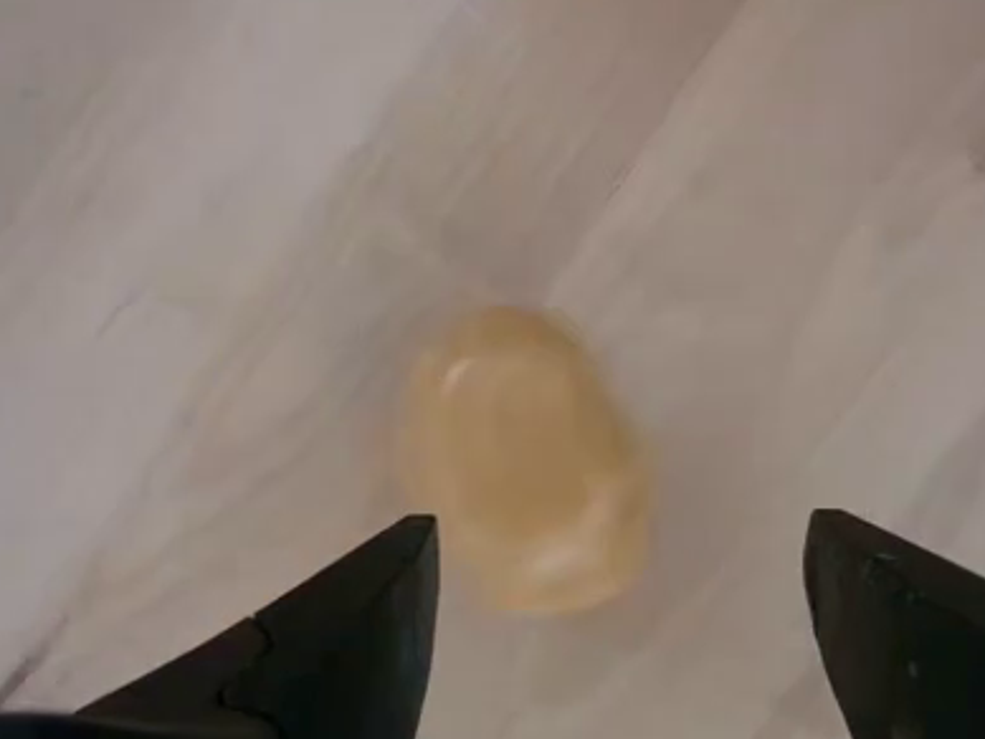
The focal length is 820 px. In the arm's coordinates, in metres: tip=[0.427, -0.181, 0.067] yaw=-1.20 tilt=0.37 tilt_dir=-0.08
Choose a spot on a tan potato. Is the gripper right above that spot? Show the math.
Tan potato: pixel (522, 459)
Spot straight below the gripper: (557, 515)
Offset right in the image ≈ -0.006 m
Offset up in the image ≈ 0.010 m
Image right, in the arm's axes = (cos(yaw), sin(yaw)) = (cos(-1.20), sin(-1.20)) = (0.362, -0.932)
Image up, in the arm's axes = (-sin(yaw), cos(yaw)) = (0.932, 0.362)
Move = offset right × image right + offset up × image up = -0.006 × (0.362, -0.932) + 0.010 × (0.932, 0.362) = (0.007, 0.009) m
Goal = tip + move = (0.427, -0.181) + (0.007, 0.009) = (0.434, -0.172) m
Distance to move = √(0.007² + 0.009²) = 0.011 m
Lined up (within 0.02 m)? 0.011 < 0.02, so yes
